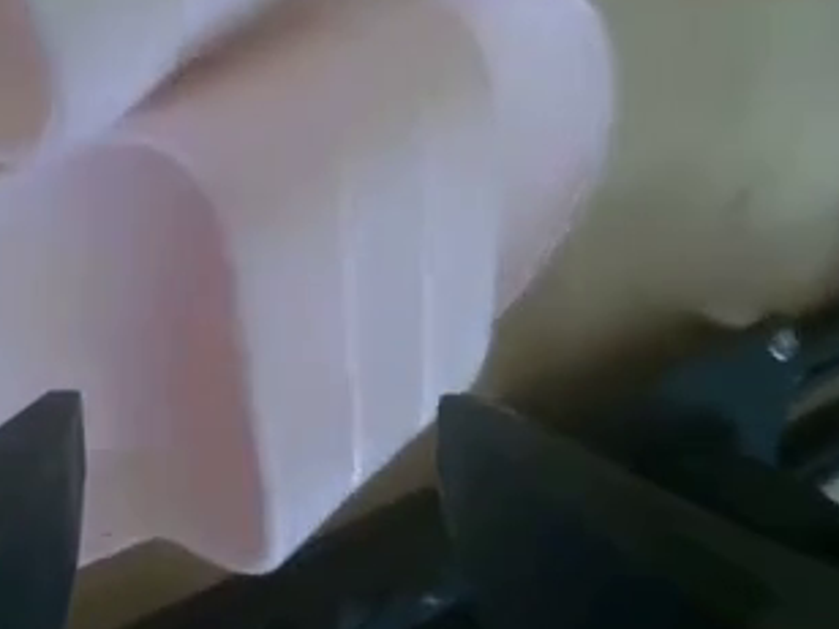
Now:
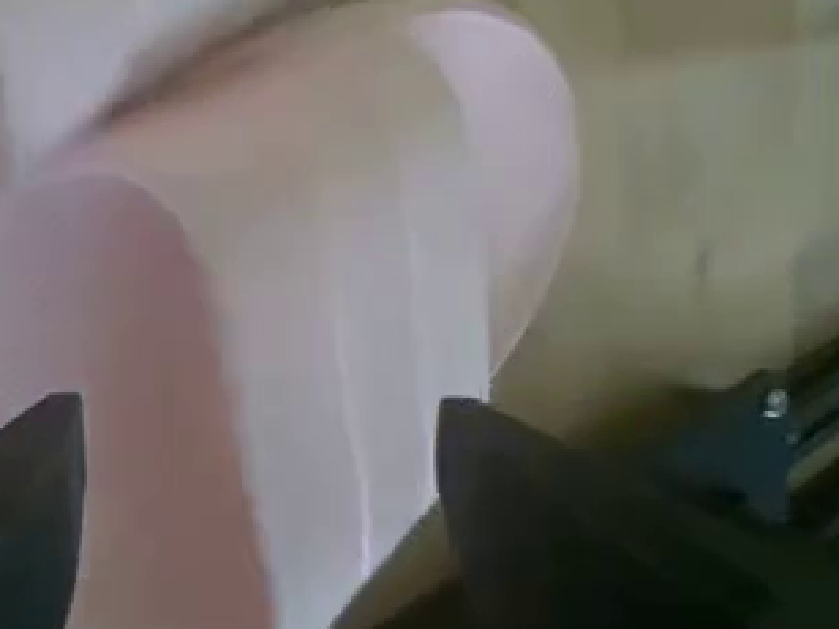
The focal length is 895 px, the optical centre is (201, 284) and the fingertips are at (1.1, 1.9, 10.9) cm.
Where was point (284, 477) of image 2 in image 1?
[288, 407]
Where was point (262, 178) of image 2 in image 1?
[295, 151]
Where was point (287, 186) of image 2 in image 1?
[317, 159]
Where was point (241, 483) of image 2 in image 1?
[246, 423]
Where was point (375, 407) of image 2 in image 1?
[376, 363]
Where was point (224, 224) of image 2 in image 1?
[250, 198]
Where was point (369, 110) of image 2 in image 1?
[404, 81]
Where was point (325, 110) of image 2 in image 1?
[362, 83]
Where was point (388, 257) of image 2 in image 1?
[404, 222]
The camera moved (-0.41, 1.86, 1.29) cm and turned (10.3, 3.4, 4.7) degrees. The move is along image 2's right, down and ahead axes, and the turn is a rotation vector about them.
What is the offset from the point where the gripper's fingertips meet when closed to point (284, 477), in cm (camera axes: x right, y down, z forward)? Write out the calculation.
Match in image 1: (288, 407)
Lens distortion: small
With the camera's turn undone = (288, 407) rotated by (-10.3, -3.4, -4.7) degrees = (254, 570)
Disparity in y = 570 - 477 = 93 px
Pixels from centre = 570 - 284 = 286 px
Depth = (focal length * move down - pixels from centre * move ahead) / disparity = (895 * 1.86 - 286 * 1.29) / 93 = (1664.7 - 368.94) / 93 = 1295.76 / 93 = 13.9 cm
Right of the camera = (x - centre x) * depth / focal length = (284 - 201) * 13.9 / 895 = 1.3 cm
Down from the camera = (y - centre y) * depth / focal length = (477 - 284) * 13.9 / 895 = 3.0 cm
From the fingertips = (right, down, depth) - fingertips = (1.3, 3.0, 13.9) - (1.1, 1.9, 10.9) = (0.2, 1.1, 3.0) cm
Would the fingertips close on that exact spot? no
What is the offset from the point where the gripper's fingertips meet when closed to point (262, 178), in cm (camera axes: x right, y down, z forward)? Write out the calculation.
Match in image 1: (295, 151)
Lens distortion: small
With the camera's turn undone = (295, 151) rotated by (-10.3, -3.4, -4.7) degrees = (236, 308)
Disparity in y = 308 - 178 = 130 px
Pixels from centre = 308 - 284 = 24 px
Depth = (focal length * move down - pixels from centre * move ahead) / disparity = (895 * 1.86 - 24 * 1.29) / 130 = (1664.7 - 30.96) / 130 = 1633.74 / 130 = 12.6 cm
Right of the camera = (x - centre x) * depth / focal length = (262 - 201) * 12.6 / 895 = 0.9 cm
Down from the camera = (y - centre y) * depth / focal length = (178 - 284) * 12.6 / 895 = -1.5 cm
From the fingertips = (right, down, depth) - fingertips = (0.9, -1.5, 12.6) - (1.1, 1.9, 10.9) = (-0.2, -3.4, 1.7) cm
Would the fingertips close on that exact spot? no
